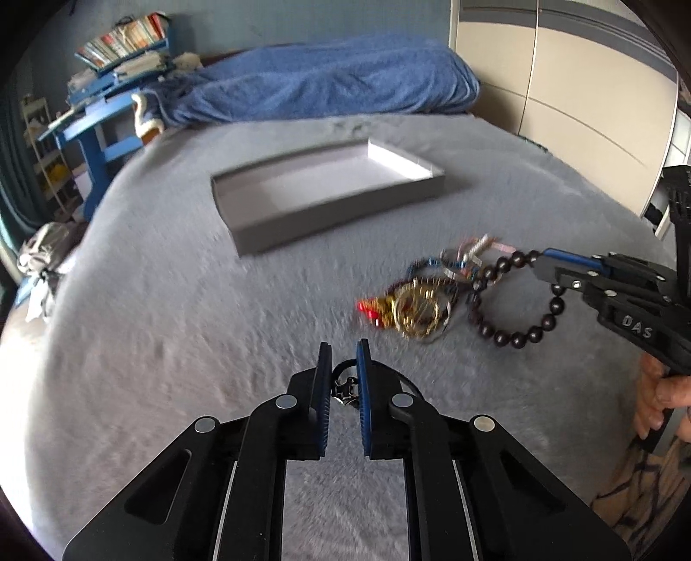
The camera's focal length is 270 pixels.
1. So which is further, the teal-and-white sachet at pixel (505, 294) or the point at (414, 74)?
Not visible.
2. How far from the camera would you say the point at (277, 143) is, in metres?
0.532m.
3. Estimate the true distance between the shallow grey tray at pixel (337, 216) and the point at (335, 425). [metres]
0.209m.
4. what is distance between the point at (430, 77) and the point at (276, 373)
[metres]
1.109m.
